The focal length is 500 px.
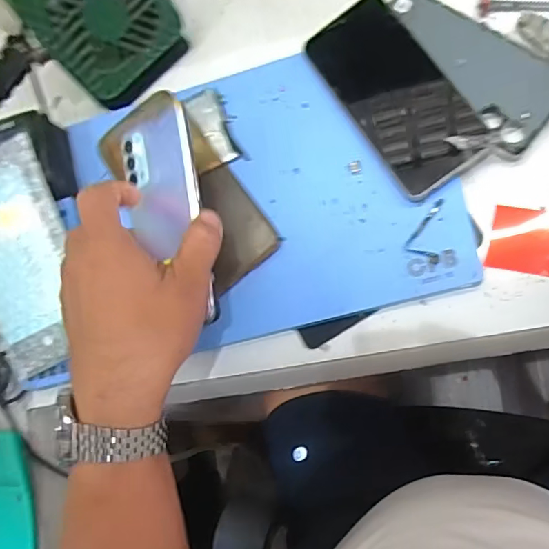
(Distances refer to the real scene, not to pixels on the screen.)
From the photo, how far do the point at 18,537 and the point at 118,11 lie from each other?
0.42m

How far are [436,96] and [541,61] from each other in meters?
0.08

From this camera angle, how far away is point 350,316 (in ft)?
1.24

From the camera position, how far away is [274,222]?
41.1 centimetres

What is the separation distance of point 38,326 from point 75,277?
118mm

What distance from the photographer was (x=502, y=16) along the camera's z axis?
40.2 centimetres

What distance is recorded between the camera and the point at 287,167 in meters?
0.42

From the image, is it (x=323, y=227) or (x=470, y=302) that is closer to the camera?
(x=470, y=302)

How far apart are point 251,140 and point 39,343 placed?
0.23m

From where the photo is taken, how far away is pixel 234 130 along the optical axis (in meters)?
0.45

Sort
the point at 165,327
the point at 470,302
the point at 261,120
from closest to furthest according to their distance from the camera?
the point at 165,327 → the point at 470,302 → the point at 261,120

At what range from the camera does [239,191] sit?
42.7 centimetres

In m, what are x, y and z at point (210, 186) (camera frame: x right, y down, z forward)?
(-0.045, -0.065, 0.436)

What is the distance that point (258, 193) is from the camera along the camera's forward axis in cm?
42.2

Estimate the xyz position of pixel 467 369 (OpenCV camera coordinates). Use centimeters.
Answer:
(42.7, 20.7, 102.5)

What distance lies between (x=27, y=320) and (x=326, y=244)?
0.24 m

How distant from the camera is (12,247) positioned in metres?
0.44

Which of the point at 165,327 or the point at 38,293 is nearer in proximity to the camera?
the point at 165,327

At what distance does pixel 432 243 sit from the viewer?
365mm

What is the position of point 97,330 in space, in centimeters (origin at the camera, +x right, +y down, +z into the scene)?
(-9.8, 3.5, 30.9)

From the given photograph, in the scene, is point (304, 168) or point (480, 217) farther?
point (304, 168)

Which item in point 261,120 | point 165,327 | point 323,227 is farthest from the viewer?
point 261,120

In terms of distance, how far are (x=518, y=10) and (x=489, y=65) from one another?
0.05 m
